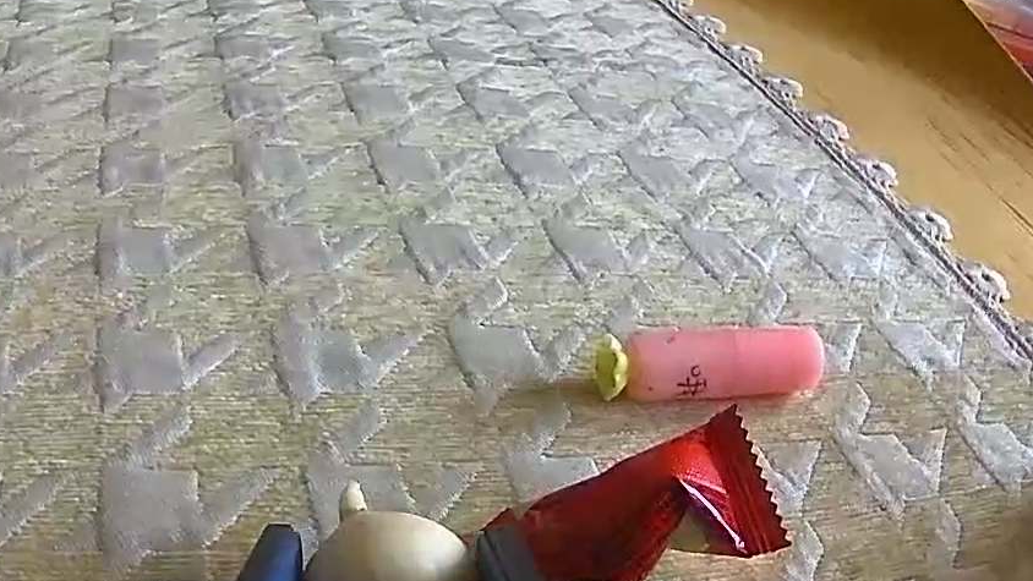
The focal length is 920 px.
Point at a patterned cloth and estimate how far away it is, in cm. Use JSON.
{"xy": [151, 197], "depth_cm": 26.9}
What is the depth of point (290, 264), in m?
0.249
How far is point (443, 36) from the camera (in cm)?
37.6
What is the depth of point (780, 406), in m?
0.220
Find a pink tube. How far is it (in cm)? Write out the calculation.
Location: (721, 362)
Edges: (709, 327), (711, 400)
Size in the image = sqrt((711 - 709)^2 + (400 - 327)^2) = 73 px
True size ≈ 1.8 cm
Depth = focal length * true size / size in the image = 920 * 1.8 / 73 = 22.7 cm
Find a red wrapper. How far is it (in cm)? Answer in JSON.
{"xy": [641, 511], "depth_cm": 16.4}
